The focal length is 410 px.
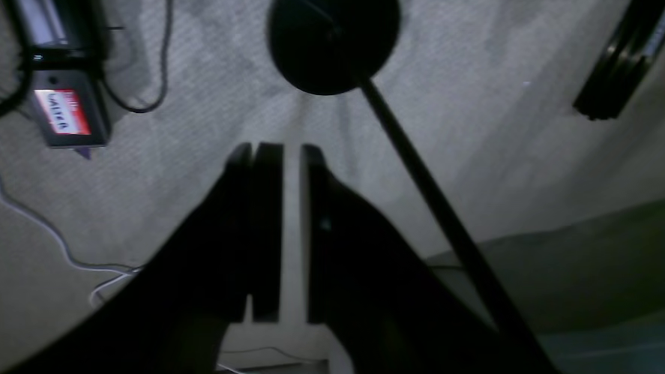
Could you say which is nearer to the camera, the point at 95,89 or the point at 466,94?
the point at 95,89

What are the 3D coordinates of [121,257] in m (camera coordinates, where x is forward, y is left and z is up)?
(0.849, 0.464, -0.155)

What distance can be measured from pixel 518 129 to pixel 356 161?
320 mm

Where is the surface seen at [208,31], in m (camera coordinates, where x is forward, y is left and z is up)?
(0.607, 0.186, 0.232)

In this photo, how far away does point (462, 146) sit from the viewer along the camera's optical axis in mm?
851

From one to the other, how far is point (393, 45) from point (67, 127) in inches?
20.33

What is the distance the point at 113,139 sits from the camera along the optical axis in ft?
2.209

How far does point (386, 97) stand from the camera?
738 mm

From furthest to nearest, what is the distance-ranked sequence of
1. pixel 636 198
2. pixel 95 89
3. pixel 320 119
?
pixel 636 198, pixel 320 119, pixel 95 89

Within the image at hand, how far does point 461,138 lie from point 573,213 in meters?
0.449

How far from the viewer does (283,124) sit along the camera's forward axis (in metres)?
0.742

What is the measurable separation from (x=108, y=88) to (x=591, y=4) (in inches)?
30.78

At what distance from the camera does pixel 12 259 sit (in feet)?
2.590

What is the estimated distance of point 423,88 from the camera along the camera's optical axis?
29.35 inches

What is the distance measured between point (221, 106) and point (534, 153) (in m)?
0.646

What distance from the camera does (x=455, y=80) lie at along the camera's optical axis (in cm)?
75.0

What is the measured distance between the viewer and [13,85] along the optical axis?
0.577m

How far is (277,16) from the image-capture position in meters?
0.601

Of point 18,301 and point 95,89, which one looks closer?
point 95,89

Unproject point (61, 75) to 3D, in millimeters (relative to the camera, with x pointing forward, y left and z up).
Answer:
(522, 365, 151)

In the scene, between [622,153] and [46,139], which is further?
[622,153]

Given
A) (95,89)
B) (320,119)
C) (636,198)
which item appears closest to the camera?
(95,89)
